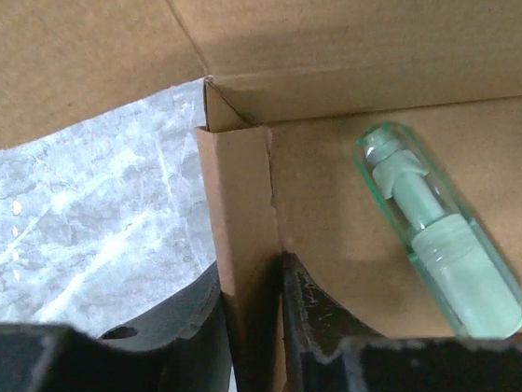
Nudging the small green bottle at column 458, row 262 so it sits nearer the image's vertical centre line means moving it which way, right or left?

Left.

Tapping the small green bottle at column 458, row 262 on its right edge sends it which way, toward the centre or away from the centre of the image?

Toward the centre.

